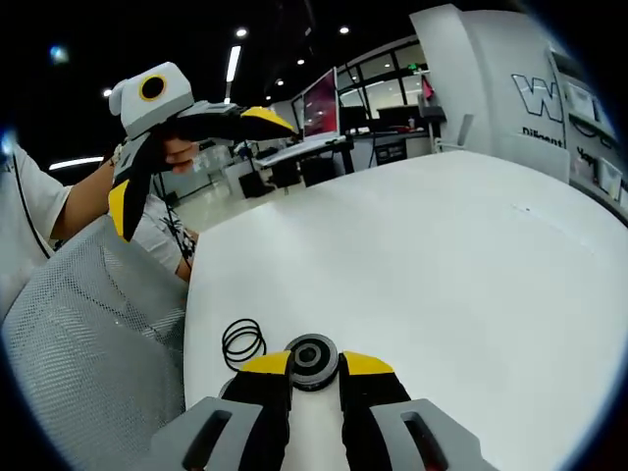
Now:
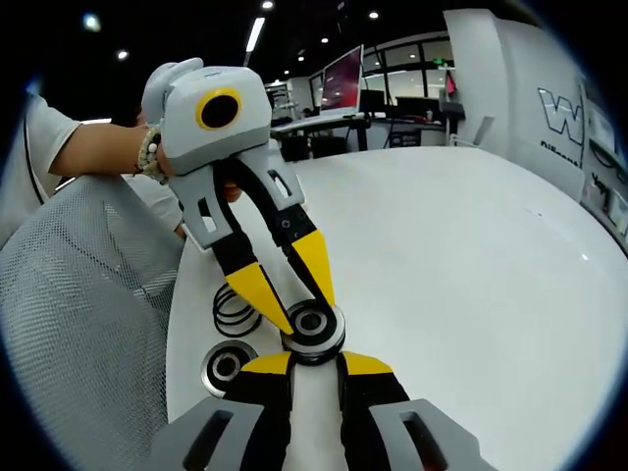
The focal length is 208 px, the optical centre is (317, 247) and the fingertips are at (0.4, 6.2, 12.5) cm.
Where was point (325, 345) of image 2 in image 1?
[322, 371]
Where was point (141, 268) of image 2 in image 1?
[147, 309]
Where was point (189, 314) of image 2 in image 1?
[201, 351]
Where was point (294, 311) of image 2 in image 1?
[293, 346]
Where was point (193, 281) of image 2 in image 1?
[201, 321]
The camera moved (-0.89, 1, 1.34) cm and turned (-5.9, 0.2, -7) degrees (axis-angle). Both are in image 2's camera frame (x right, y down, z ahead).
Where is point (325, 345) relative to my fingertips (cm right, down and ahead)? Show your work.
Match in image 1: (322, 371)
Lens distortion: too large to triangulate
Estimated depth ≈ 11.3 cm
Right of the camera ≈ 0.5 cm
Down from the camera ≈ 5.8 cm
Offset = (right, down, depth) - fingertips = (0.5, 5.8, 11.3) - (0.4, 6.2, 12.5) = (0.1, -0.4, -1.2) cm
Between the fingers? yes
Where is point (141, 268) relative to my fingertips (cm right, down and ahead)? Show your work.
Match in image 1: (147, 309)
Lens distortion: too large to triangulate
Estimated depth ≈ 18.0 cm
Right of the camera ≈ -20.7 cm
Down from the camera ≈ 2.5 cm
Offset = (right, down, depth) - fingertips = (-20.7, 2.5, 18.0) - (0.4, 6.2, 12.5) = (-21.1, -3.7, 5.5) cm
Between the fingers? no
